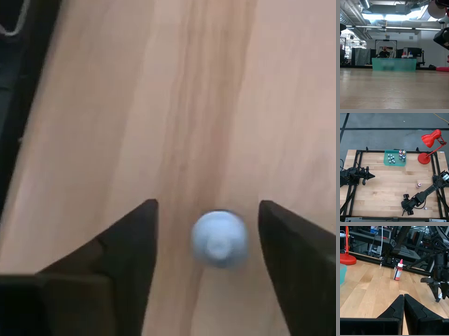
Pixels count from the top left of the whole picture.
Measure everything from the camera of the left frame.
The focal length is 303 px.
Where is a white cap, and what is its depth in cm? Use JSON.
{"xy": [218, 240], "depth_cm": 9.1}
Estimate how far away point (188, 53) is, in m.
0.131
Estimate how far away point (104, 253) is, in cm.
6.6
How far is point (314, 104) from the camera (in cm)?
12.1
